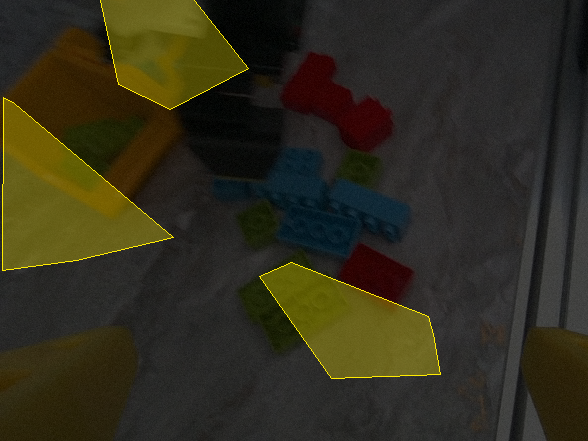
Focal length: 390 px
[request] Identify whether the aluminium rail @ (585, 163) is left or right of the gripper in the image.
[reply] right
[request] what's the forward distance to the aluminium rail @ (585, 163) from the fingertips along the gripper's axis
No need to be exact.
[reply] 23 cm
